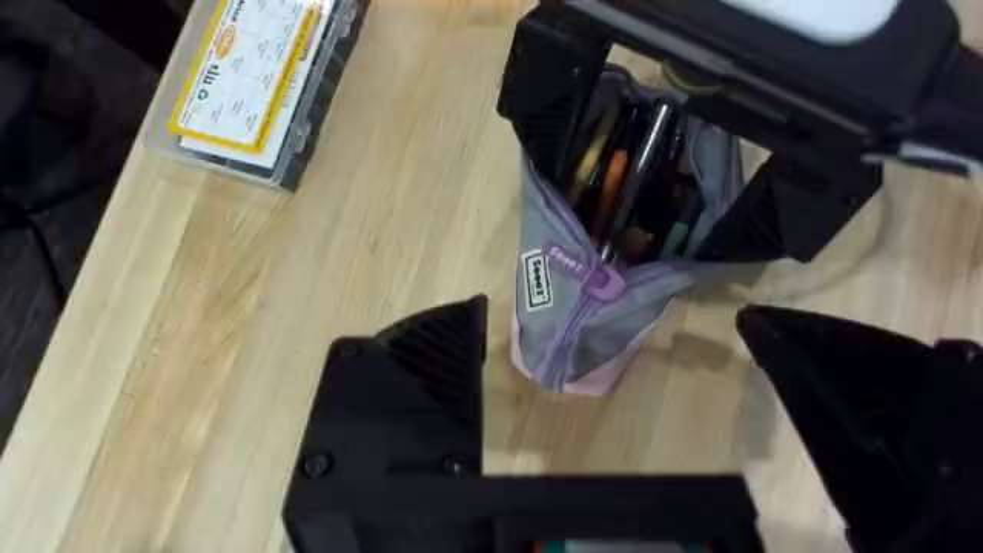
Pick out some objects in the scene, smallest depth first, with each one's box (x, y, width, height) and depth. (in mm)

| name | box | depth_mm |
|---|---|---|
| pen | [591, 149, 37, 97] | 378 |
| pen | [599, 100, 77, 164] | 379 |
| clear plastic box | [144, 0, 223, 190] | 464 |

